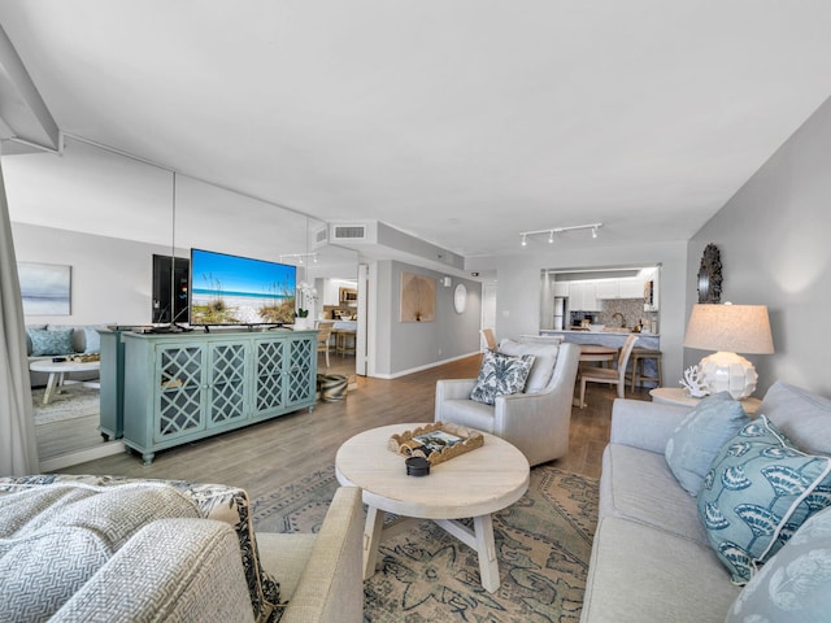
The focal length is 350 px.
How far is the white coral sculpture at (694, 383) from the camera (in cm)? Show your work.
Endpoints: (689, 366), (703, 397)
Real span ≈ 22.6 cm
Span in pixels = sqrt((703 - 689)^2 + (397 - 366)^2) = 34 px
Depth = focal length * real span / span in pixels = 350 * 22.6 / 34 = 232.6 cm
